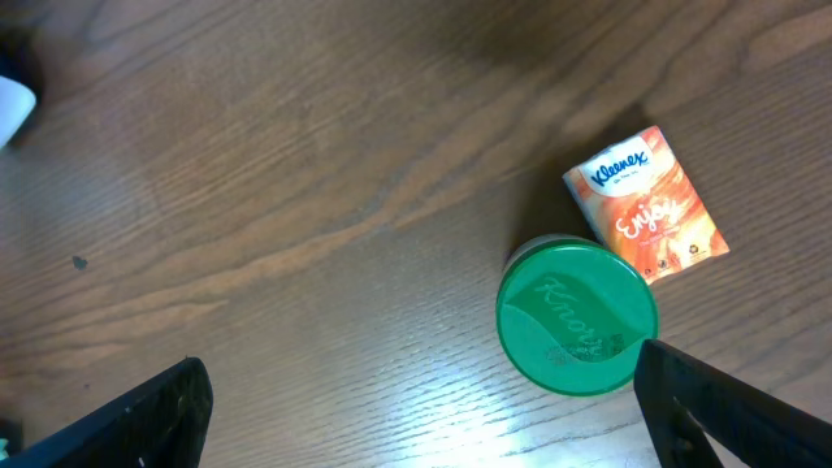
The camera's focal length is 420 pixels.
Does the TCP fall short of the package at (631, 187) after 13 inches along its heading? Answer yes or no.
No
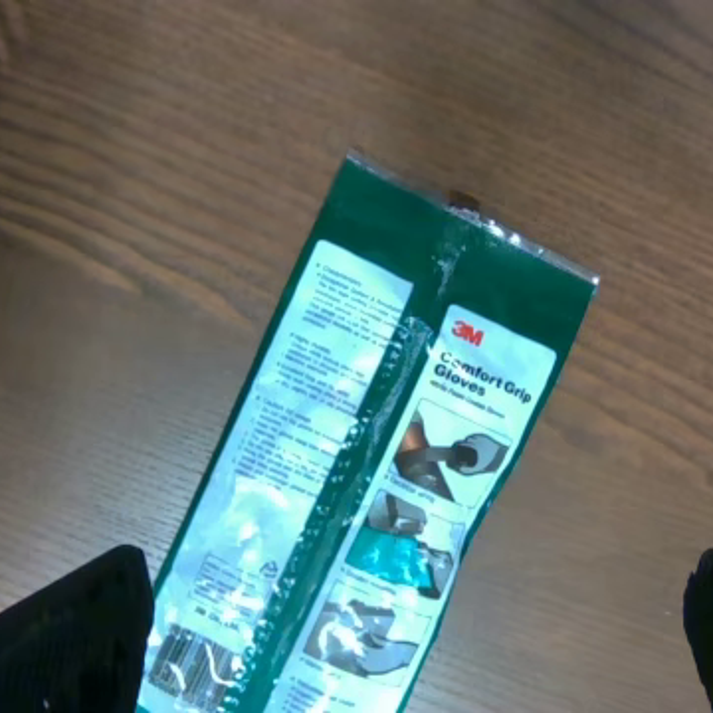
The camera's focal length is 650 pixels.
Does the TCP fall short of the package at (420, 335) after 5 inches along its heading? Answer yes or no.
Yes
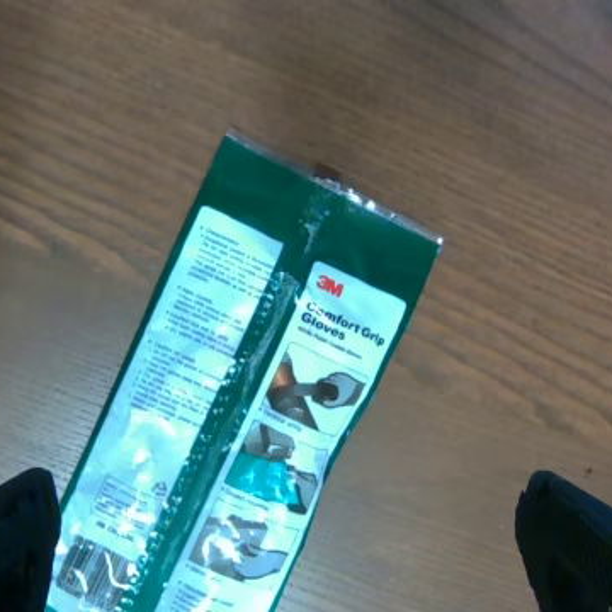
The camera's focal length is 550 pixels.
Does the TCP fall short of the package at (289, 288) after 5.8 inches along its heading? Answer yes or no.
Yes
